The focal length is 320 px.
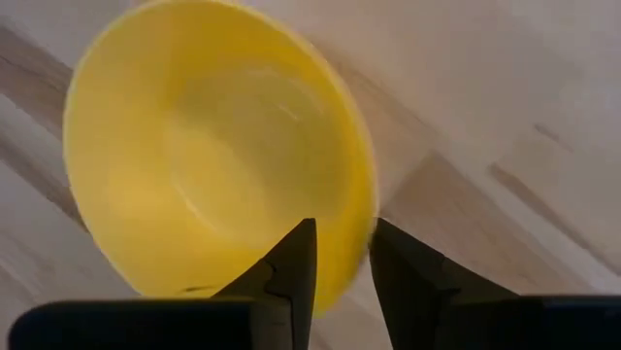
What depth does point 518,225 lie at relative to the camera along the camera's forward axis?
0.425 ft

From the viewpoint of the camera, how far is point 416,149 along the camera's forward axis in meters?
0.132

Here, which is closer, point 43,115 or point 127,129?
point 127,129

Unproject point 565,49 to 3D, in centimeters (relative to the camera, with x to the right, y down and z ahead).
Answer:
(8.6, -4.4, 10.9)

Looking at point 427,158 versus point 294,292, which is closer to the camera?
point 294,292

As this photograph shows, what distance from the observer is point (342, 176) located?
0.134m

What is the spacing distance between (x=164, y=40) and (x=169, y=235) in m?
0.075

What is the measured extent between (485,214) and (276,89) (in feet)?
0.332

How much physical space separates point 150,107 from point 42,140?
12.0cm

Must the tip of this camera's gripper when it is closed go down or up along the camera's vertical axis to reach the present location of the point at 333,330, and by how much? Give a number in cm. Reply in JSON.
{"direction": "down", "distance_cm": 6.4}

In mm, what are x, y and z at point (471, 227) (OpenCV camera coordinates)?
(65, 22, 135)

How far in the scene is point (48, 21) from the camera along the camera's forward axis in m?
0.166

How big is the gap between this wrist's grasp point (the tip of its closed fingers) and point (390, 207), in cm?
4.0

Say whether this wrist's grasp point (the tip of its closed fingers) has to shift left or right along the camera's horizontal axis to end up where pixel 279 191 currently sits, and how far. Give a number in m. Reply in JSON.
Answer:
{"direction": "left", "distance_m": 0.028}

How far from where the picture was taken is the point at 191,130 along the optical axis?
137 millimetres

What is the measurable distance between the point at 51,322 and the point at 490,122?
135 millimetres

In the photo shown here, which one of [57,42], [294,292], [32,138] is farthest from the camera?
[32,138]

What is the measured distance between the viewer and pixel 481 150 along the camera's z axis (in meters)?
0.126

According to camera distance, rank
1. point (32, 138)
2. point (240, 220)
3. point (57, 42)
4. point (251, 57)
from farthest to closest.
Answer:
point (32, 138), point (57, 42), point (240, 220), point (251, 57)

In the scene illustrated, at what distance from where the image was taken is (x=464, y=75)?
12.0cm

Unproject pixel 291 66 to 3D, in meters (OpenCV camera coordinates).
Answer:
(-0.011, -0.043, 0.124)

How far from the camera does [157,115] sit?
13.0 centimetres

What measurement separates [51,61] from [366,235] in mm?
195

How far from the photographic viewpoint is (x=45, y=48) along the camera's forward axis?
17.1 cm

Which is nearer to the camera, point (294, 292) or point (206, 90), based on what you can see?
point (294, 292)

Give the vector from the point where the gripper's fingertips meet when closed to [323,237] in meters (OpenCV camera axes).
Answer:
(-0.009, 0.008, 0.024)

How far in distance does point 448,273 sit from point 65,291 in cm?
27.0
